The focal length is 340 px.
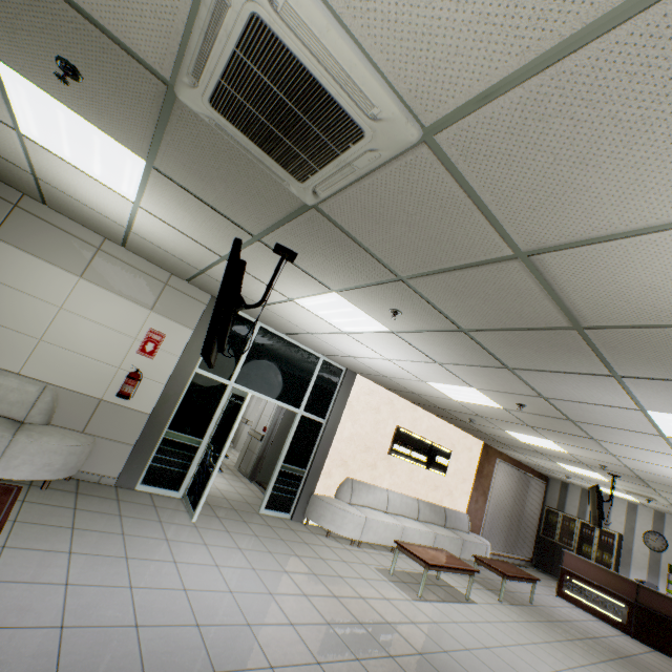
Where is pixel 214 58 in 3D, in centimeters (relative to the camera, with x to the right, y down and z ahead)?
(-55, -127, 153)

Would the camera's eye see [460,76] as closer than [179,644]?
Yes

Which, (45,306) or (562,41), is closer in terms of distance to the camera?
(562,41)

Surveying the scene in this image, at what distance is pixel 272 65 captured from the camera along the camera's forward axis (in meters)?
1.46

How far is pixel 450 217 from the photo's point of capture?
6.59ft

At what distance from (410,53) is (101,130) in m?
2.42

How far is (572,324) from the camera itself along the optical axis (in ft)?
8.63

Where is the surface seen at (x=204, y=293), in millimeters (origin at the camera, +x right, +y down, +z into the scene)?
(-2289, -739, 5836)

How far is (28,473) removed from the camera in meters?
3.87

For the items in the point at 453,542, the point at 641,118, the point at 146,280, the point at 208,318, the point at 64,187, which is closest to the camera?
the point at 641,118

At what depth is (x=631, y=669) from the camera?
5.86 metres

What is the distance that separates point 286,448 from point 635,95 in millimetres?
6711

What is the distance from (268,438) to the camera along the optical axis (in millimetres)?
9031

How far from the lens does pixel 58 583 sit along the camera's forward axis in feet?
8.95

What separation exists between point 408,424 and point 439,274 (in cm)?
684

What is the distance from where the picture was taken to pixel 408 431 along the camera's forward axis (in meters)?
8.70

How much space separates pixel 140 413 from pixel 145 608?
3046 mm

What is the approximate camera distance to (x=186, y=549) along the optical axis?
4.03m

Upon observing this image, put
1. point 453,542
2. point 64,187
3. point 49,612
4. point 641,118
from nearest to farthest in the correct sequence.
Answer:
1. point 641,118
2. point 49,612
3. point 64,187
4. point 453,542

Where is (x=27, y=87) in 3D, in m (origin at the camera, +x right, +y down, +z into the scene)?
(-2.14, -1.72, 2.33)

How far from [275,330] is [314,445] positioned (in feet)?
8.60

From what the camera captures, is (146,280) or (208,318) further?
(208,318)

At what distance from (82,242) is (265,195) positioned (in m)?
3.94
